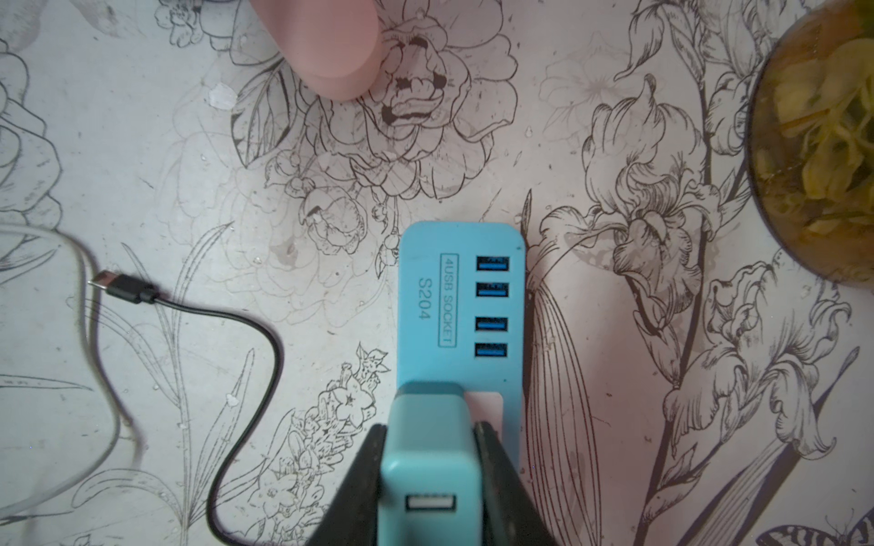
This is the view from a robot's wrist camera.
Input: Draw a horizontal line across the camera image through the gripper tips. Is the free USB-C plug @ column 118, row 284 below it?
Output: no
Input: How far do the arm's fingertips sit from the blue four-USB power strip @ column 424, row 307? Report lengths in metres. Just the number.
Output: 0.042
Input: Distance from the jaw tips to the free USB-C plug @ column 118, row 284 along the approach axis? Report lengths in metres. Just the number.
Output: 0.052
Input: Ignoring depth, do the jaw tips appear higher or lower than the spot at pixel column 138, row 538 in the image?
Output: higher
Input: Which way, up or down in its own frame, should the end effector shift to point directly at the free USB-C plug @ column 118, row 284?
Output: up
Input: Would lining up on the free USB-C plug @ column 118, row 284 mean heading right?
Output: no
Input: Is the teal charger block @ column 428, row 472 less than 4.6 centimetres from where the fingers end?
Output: yes
